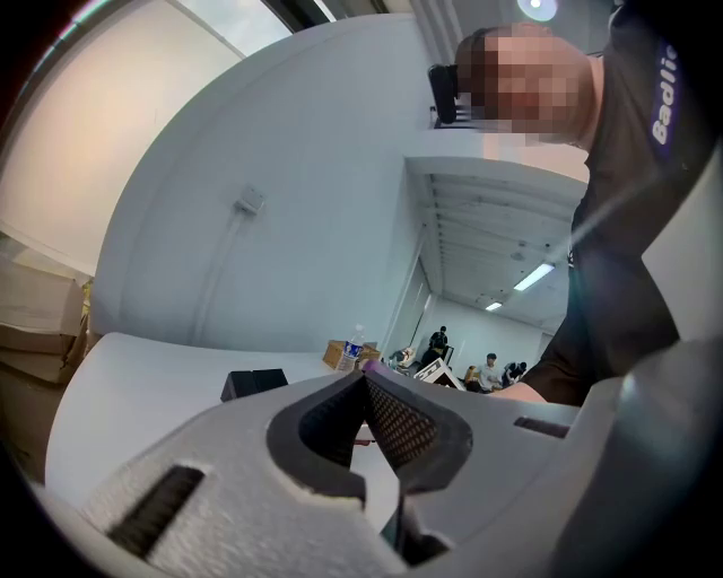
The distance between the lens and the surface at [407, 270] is 215.1 cm.
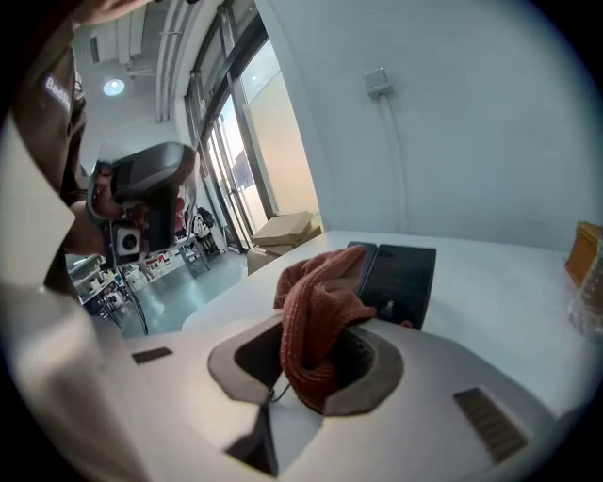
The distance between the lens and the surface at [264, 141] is 115.5 cm.
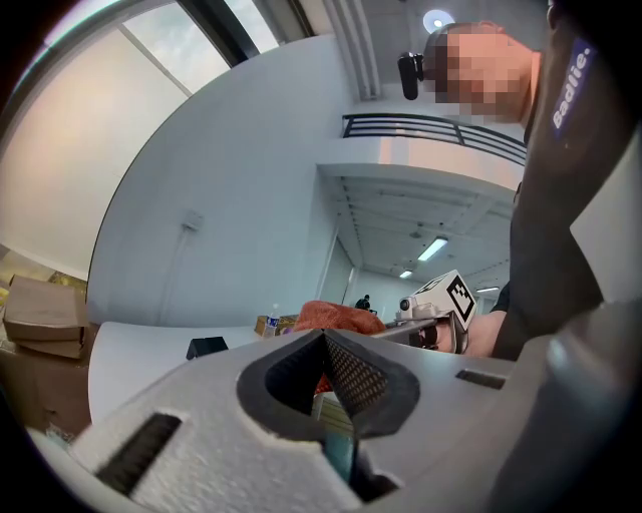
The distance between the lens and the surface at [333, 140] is 153.0 cm.
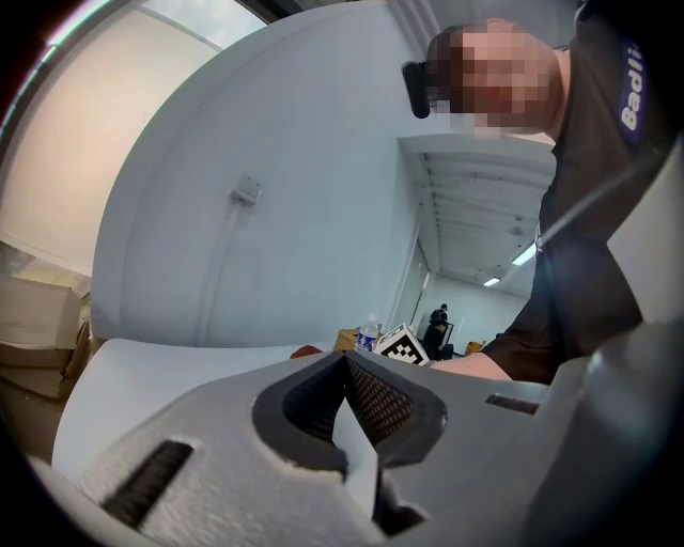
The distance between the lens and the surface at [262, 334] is 61.4 cm.
